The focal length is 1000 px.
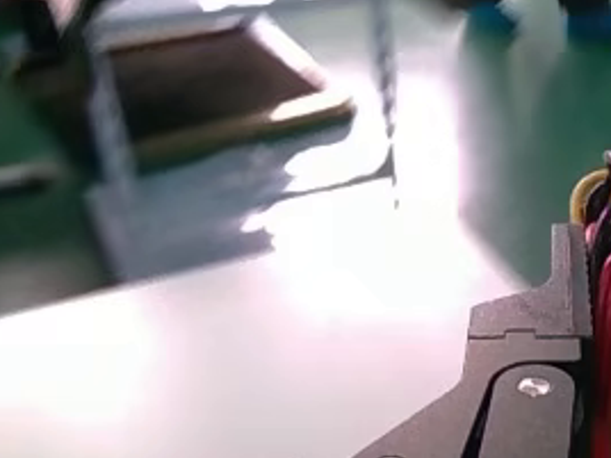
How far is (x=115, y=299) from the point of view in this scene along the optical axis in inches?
42.71

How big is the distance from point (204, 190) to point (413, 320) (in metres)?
0.935

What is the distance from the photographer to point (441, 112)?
273.7cm

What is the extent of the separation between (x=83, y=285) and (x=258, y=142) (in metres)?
0.663

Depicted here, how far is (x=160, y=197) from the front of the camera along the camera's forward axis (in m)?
1.840

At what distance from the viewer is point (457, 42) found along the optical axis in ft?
10.514

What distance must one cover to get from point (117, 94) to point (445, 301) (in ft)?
3.988

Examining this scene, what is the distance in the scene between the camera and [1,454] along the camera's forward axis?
90.6 cm

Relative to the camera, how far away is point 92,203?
1912mm

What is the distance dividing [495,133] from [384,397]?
1.826 m

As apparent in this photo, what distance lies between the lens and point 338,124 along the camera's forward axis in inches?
75.70

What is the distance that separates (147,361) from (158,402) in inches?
2.40

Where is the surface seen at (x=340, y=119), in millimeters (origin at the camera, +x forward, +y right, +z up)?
(1916, 73, 206)

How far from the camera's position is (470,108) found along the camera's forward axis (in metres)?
2.759

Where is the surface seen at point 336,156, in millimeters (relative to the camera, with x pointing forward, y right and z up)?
(1903, 64, 136)

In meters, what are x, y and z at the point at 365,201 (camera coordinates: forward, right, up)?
(1.909, 0.119, 0.052)

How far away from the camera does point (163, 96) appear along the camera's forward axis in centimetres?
201.3
